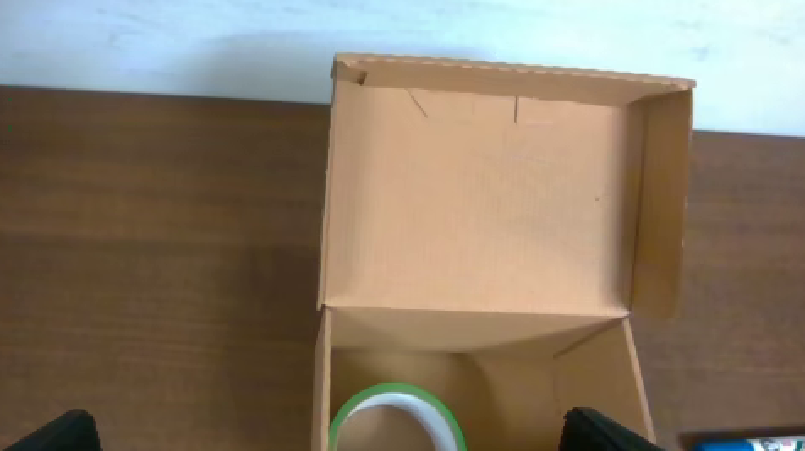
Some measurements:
Q: Estimate how far the green tape roll sits to the left or right of the gripper tips.
A: right: 40 mm
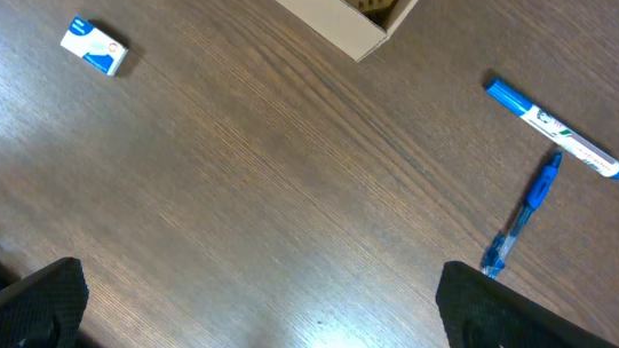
Q: Estimate how far the blue-capped marker at (512, 100) sits to the left or right of the gripper tips.
A: right: 214 mm
